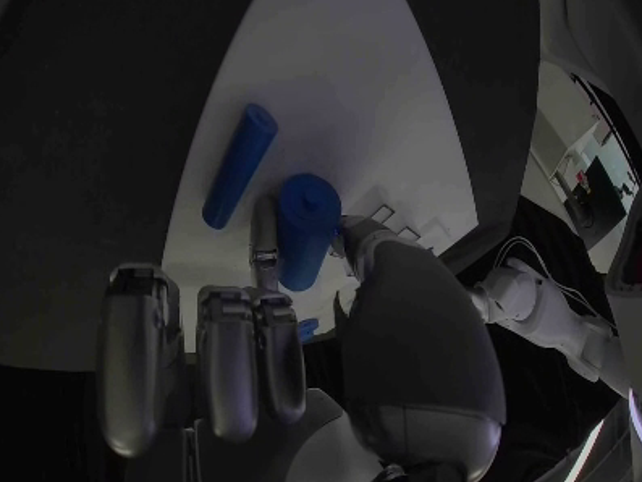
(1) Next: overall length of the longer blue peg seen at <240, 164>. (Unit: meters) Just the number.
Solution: 0.051
